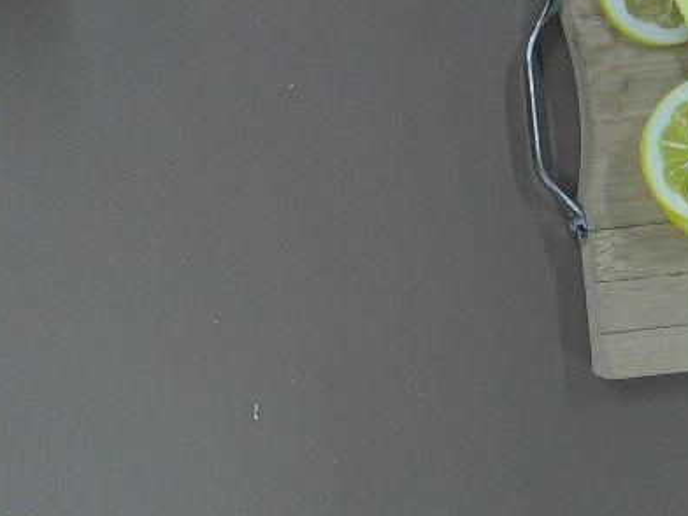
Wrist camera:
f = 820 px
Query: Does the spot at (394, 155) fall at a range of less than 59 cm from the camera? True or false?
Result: True.
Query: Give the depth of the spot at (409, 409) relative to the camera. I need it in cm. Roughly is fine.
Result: 37 cm.
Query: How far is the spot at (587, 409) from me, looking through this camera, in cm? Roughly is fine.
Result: 37 cm.
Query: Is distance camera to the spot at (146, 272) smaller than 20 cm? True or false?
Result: False.
